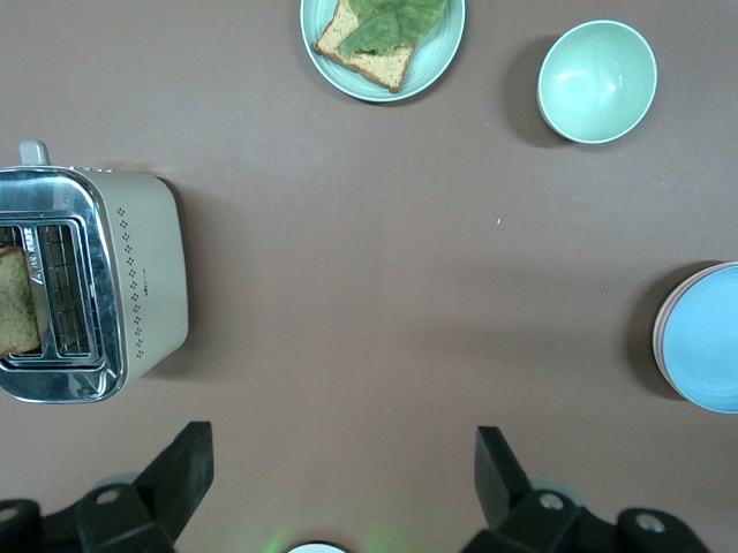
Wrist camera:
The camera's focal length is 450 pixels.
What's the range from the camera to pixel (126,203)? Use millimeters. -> Looks like 481 mm.
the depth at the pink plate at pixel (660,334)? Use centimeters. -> It's 58 cm away.
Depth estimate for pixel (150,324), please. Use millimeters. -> Looks like 520 mm.
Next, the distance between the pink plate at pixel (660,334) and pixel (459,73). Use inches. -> Approximately 17 in.
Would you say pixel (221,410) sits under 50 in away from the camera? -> yes
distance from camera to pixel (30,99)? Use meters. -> Around 0.59 m.
